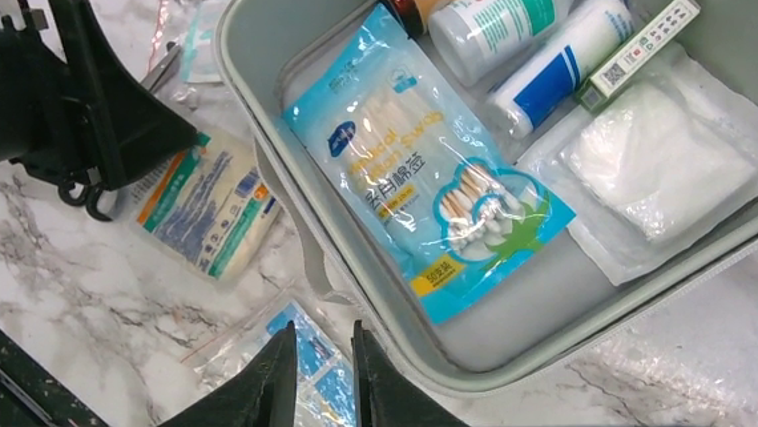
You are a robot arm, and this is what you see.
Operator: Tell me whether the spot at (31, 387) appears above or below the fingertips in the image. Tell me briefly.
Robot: The spot at (31, 387) appears below the fingertips in the image.
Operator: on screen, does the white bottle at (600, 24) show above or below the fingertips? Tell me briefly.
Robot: In the photo, the white bottle at (600, 24) is above the fingertips.
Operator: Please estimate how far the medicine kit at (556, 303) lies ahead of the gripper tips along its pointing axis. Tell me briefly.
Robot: Roughly 0.09 m.
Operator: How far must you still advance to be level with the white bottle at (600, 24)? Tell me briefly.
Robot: It's 0.19 m.
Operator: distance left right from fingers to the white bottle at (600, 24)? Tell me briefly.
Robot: It comes to 0.14 m right.
